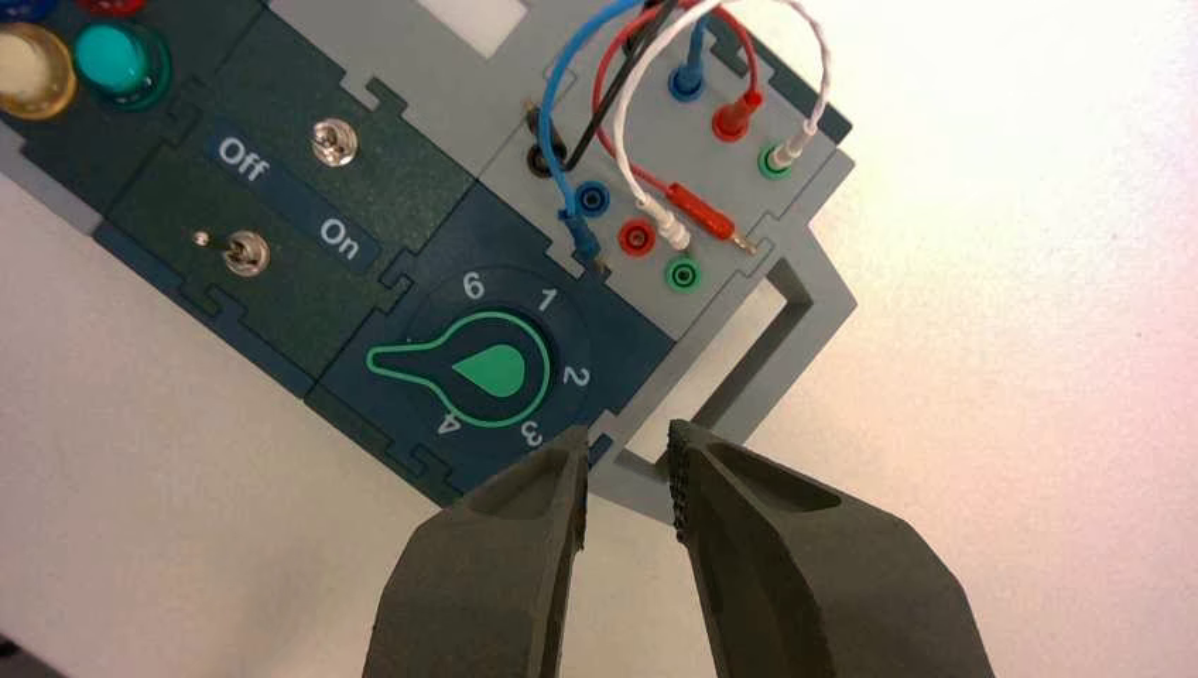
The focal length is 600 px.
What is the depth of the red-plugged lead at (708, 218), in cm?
23.3
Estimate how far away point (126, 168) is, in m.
0.22
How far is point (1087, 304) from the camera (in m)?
0.33
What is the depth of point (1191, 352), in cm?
34.0
